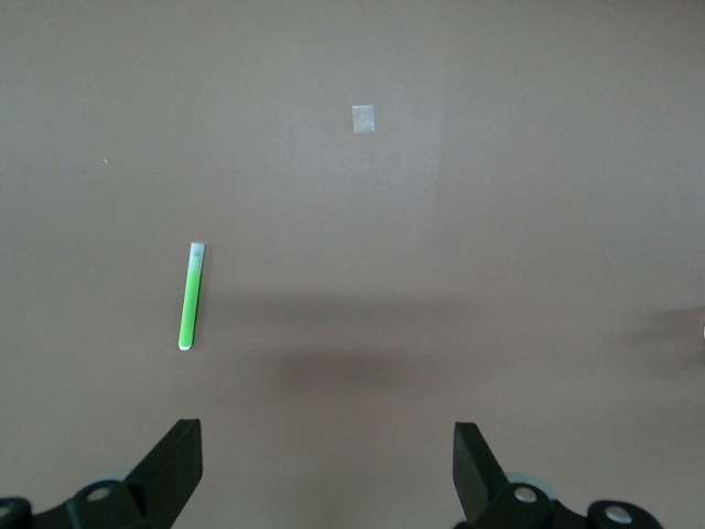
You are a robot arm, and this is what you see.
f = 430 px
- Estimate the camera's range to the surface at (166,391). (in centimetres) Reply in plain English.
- About 55.9 cm.
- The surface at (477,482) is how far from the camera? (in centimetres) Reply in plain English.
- Close to 11.9 cm.
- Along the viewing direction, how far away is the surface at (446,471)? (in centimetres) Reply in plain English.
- About 57.9 cm from the camera.
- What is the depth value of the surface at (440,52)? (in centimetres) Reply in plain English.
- 48.7 cm from the camera.
